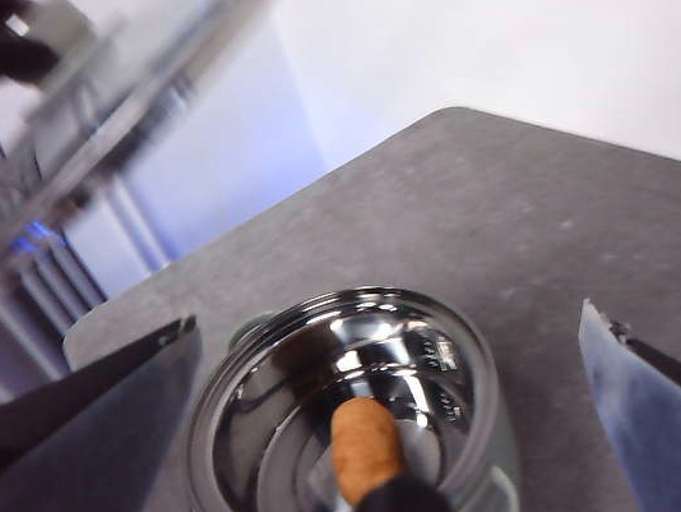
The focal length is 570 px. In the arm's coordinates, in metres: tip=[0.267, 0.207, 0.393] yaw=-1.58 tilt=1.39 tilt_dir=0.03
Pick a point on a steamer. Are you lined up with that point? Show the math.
Steamer: pixel (282, 393)
Where the gripper would land if lowered vertically: below the image
Error right in the image ≈ -0.148 m
Error up in the image ≈ 0.258 m
Image right, in the arm's axes = (cos(yaw), sin(yaw)) = (cos(-1.58), sin(-1.58)) = (-0.009, -1.000)
Image up, in the arm's axes = (-sin(yaw), cos(yaw)) = (1.000, -0.009)
Move = error right × image right + error up × image up = -0.148 × (-0.009, -1.000) + 0.258 × (1.000, -0.009) = (0.259, 0.146) m
Goal = tip + move = (0.267, 0.207) + (0.259, 0.146) = (0.526, 0.353) m
Distance to move = √(0.259² + 0.146²) = 0.297 m
Lined up (within 0.02 m)? 0.297 ≥ 0.02, so no
